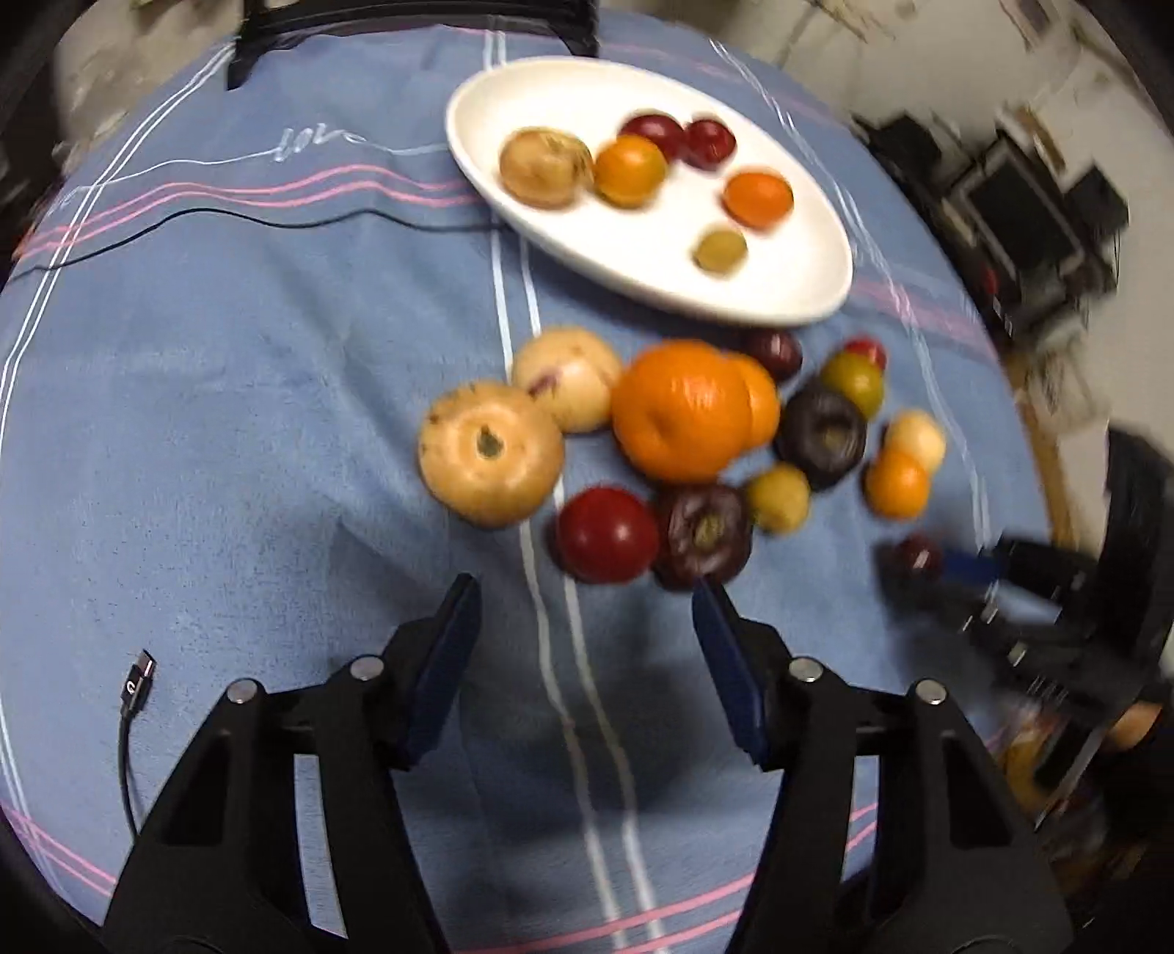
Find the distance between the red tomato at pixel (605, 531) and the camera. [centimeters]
13.2
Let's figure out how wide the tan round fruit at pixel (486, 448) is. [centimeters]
4.4
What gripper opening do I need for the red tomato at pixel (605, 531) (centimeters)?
3.2
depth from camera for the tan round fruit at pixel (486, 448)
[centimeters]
12.9
